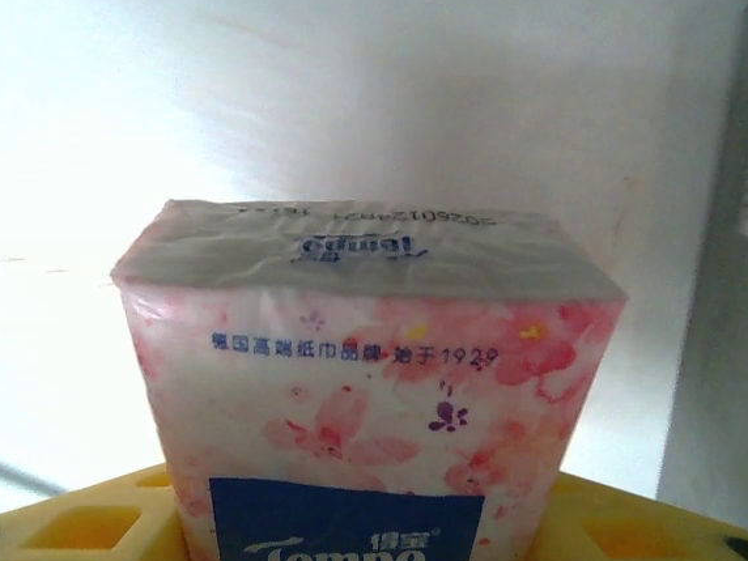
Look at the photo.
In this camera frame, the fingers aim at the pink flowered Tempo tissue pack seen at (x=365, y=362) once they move up.
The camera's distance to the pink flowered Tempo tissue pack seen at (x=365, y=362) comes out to 0.05 metres.
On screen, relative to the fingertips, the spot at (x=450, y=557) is lower.
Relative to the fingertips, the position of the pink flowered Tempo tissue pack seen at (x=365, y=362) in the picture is higher.
